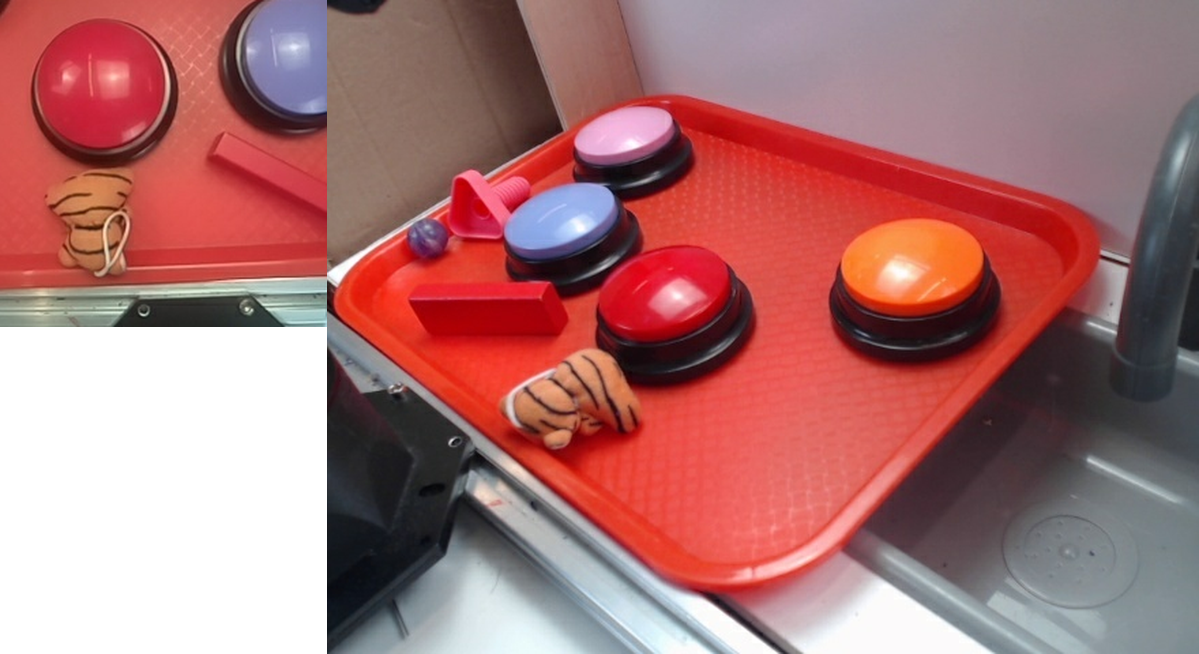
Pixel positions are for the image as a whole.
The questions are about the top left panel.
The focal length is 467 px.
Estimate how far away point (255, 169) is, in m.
0.264
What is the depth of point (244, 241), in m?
0.289
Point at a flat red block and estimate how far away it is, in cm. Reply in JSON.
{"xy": [285, 176], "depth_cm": 26.4}
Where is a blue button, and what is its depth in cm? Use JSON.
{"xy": [296, 55], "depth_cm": 25.9}
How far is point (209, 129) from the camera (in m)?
0.291
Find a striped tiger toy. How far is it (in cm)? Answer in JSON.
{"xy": [93, 217], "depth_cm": 25.3}
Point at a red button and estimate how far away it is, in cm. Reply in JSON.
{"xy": [104, 87], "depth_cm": 25.2}
